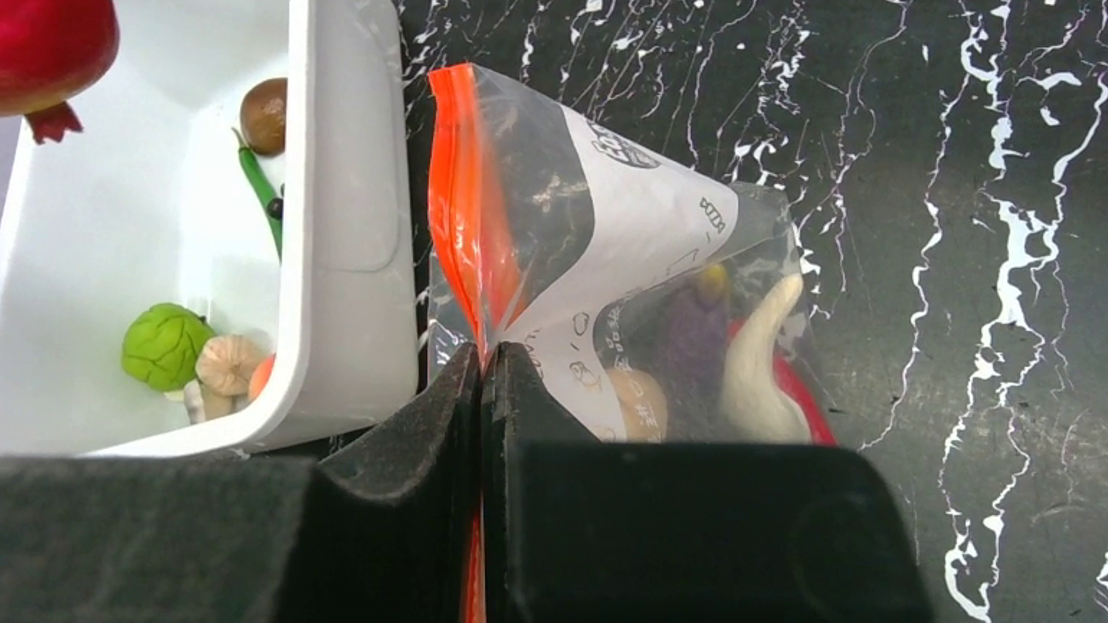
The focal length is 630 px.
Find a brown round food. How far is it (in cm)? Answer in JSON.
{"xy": [262, 108], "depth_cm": 55.8}
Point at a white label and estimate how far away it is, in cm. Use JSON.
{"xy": [665, 209], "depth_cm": 15.2}
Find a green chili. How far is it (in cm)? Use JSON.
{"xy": [251, 166], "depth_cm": 57.2}
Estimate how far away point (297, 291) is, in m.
0.307
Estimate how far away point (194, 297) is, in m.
0.561
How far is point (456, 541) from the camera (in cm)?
9.9
